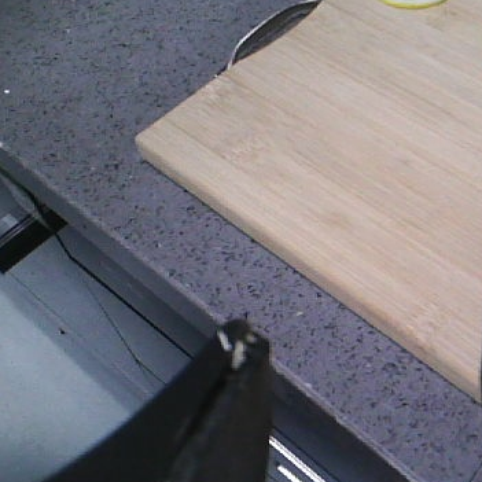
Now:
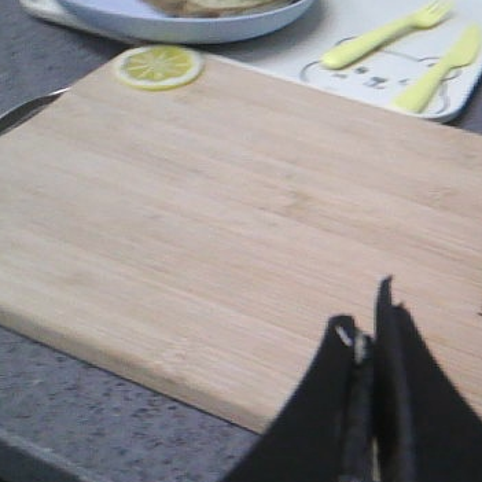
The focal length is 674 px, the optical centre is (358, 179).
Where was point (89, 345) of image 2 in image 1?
[346, 293]
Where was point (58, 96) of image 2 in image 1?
[314, 6]
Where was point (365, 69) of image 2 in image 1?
out of view
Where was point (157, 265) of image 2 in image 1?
[409, 219]
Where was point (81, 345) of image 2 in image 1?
[338, 290]
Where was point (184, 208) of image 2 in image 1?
[436, 156]
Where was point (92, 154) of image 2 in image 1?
[348, 80]
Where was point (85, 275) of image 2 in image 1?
[343, 218]
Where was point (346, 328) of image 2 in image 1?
on the gripper
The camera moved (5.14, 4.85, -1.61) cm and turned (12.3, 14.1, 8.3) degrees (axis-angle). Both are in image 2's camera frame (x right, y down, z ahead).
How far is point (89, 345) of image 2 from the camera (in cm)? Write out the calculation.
Same point in image 1: (346, 293)
Lens distortion: small
Corrected for the turn = (346, 293) rotated by (-12.3, -14.1, -8.3) degrees = (199, 470)
Shift in y = 470 − 345 = 125 px
Pixels from centre = 470 − 179 = 291 px
Depth = (focal length × move down − pixels from centre × move ahead) ÷ shift = (674 × 4.85 − 291 × (-1.61)) ÷ 125 = (3268.9 − (-468.51)) ÷ 125 = 3737.41 ÷ 125 = 29.9 cm
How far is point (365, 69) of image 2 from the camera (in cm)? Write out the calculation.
Same point in image 1: out of view, so can't triangulate
Depth by eye ≈ 52.7 cm
